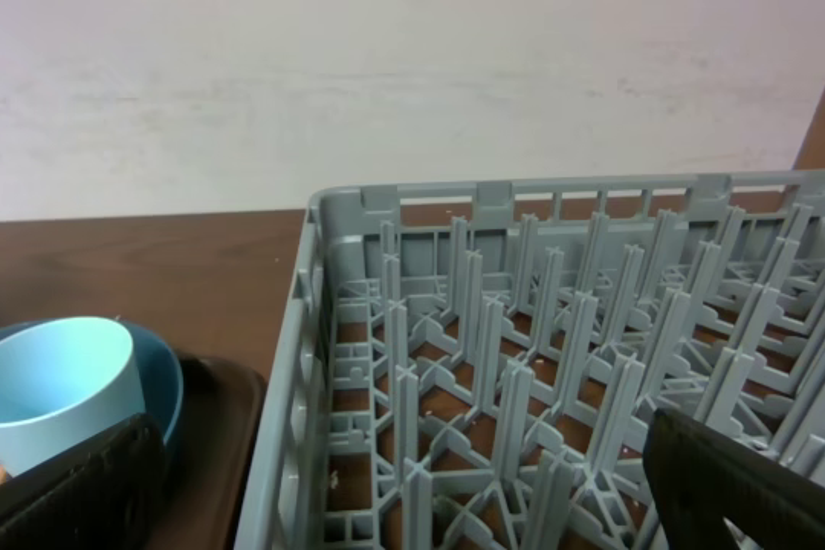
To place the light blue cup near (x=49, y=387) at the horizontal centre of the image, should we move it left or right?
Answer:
Right
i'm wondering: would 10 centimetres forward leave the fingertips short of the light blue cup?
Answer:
Yep
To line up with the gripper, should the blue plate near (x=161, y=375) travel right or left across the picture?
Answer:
Right
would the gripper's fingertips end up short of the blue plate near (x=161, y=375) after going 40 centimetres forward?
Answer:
Nope
